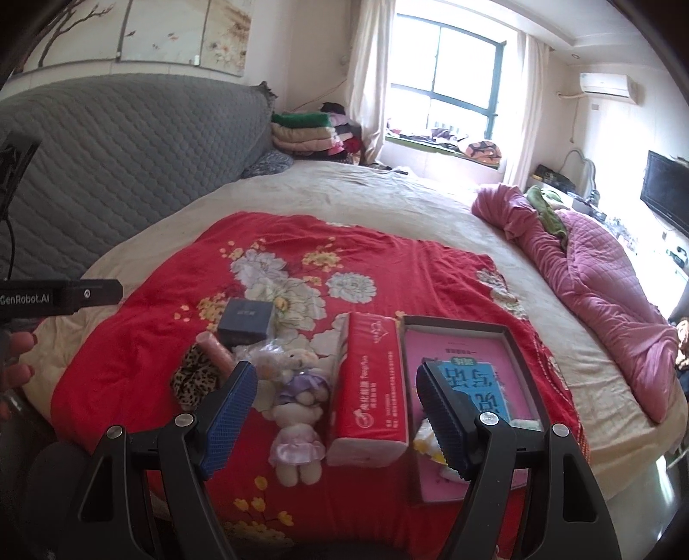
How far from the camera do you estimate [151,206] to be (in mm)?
703

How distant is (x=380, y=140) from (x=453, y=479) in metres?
2.711

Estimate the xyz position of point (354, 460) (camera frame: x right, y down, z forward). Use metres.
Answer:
(0.016, 0.179, 0.248)

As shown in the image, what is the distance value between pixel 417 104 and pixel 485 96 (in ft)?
3.377

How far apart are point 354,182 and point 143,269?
1.129 m

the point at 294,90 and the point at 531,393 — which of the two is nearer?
the point at 531,393

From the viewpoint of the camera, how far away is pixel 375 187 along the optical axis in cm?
128.8

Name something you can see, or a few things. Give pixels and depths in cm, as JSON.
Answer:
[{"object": "purple dress", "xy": [307, 383], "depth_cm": 31.1}, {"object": "dark tray", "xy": [513, 345], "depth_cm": 41.0}, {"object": "red floral blanket", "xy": [388, 276], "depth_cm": 60.0}, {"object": "blue box", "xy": [247, 323], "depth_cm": 35.6}, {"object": "leopard-print pouch", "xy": [193, 381], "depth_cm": 28.4}, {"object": "red tissue pack", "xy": [370, 388], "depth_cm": 26.2}]

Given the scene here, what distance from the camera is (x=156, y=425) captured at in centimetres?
25.3

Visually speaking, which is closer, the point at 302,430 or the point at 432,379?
the point at 432,379

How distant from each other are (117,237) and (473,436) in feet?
2.925

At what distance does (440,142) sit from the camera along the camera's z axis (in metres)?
2.624

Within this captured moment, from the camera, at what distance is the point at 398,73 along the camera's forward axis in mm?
2503

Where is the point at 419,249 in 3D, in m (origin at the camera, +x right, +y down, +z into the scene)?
(0.224, -0.127, 0.719)

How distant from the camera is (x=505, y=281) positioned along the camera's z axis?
0.667 metres

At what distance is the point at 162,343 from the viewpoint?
0.359 m

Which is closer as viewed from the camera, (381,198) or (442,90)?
(381,198)

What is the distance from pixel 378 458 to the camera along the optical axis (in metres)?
0.243
